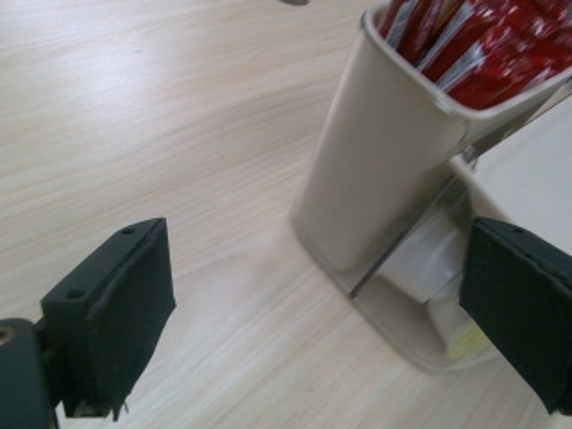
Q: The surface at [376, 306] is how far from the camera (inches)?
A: 9.2
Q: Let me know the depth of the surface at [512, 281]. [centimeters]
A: 7.3
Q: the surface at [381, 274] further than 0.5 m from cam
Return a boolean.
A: false
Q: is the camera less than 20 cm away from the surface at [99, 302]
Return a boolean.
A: true
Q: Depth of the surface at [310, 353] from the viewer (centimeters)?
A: 21.3
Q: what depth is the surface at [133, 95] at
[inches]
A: 11.8
